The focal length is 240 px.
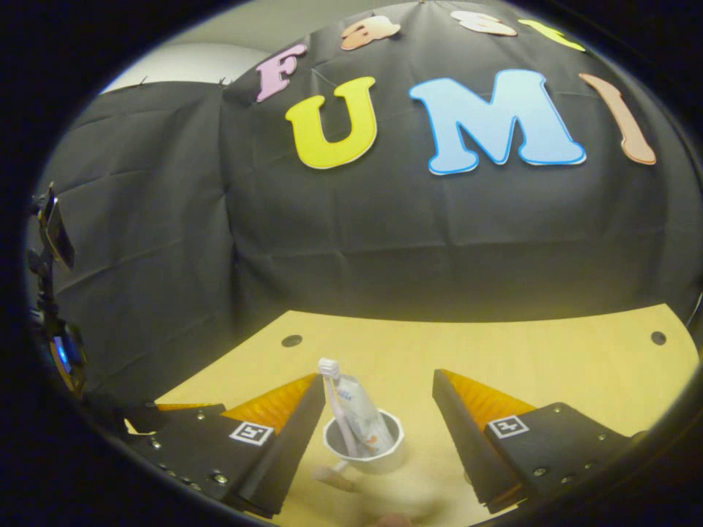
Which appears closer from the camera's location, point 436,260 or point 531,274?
point 531,274

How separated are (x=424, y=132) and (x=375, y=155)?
13.9 cm

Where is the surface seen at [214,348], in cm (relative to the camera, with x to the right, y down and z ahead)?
(-59.4, 39.7, 82.4)

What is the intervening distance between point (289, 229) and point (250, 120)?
54.7cm

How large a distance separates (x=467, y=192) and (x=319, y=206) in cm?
39.8

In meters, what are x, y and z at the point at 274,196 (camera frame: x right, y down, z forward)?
(-0.255, -0.250, 0.722)

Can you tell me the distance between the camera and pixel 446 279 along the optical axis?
1.729 ft

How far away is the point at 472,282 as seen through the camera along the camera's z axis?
19.31 inches

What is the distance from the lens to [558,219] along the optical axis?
33.5 cm

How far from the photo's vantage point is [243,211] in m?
0.829

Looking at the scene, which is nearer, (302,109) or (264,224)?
(302,109)

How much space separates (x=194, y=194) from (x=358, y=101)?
721 millimetres

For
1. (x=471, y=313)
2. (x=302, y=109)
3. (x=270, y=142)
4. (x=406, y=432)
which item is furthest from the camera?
(x=270, y=142)

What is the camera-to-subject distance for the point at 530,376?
23.8 cm

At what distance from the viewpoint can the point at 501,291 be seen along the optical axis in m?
0.452

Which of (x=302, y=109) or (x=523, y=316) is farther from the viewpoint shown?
(x=302, y=109)

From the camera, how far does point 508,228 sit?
411 mm

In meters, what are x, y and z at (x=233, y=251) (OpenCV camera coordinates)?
(-0.506, -0.061, 0.922)

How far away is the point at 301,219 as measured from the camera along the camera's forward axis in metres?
0.695

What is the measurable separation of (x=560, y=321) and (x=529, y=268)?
15.2 centimetres

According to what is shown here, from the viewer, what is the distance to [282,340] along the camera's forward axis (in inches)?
21.44

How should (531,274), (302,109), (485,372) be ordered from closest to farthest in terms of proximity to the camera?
1. (485,372)
2. (531,274)
3. (302,109)
